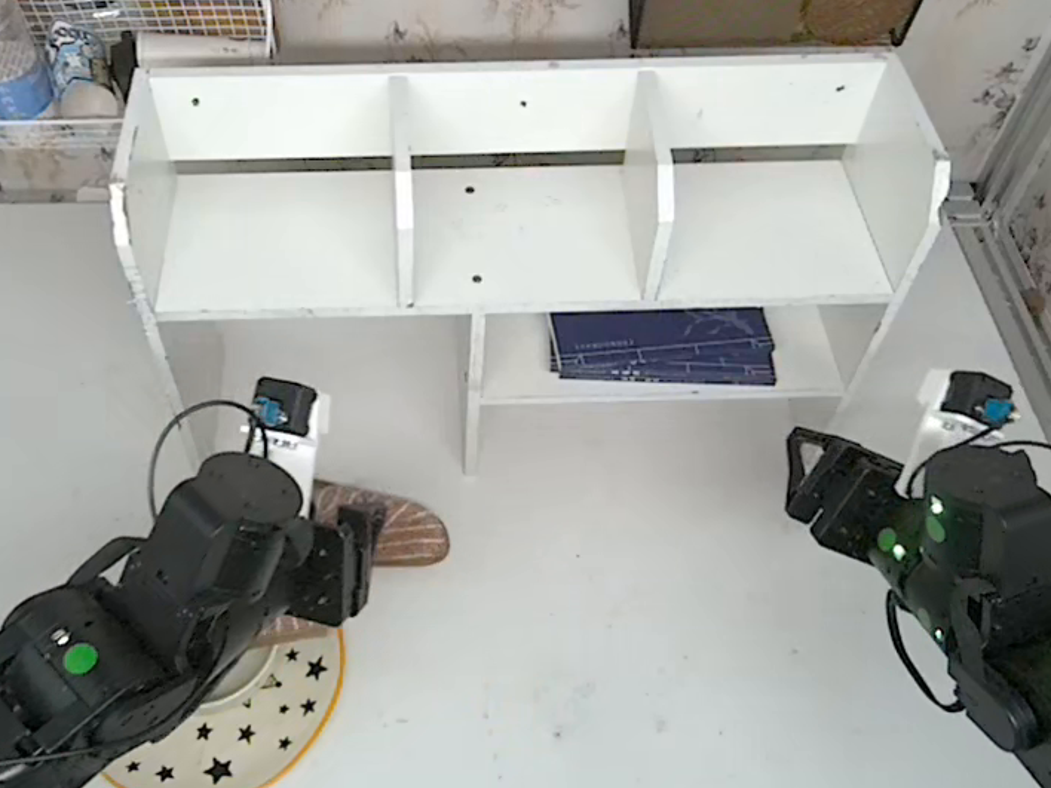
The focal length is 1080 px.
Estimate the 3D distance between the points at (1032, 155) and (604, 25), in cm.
51.7
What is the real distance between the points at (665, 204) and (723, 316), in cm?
21.3
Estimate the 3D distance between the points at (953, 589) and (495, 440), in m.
0.47
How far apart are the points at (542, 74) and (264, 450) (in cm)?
36.0
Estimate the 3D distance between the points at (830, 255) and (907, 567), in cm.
26.8
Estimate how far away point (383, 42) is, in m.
1.14
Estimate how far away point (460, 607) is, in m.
0.91
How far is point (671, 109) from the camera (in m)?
0.83
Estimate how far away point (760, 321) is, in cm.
94.8
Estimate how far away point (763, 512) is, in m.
0.98
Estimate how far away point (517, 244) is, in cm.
86.2
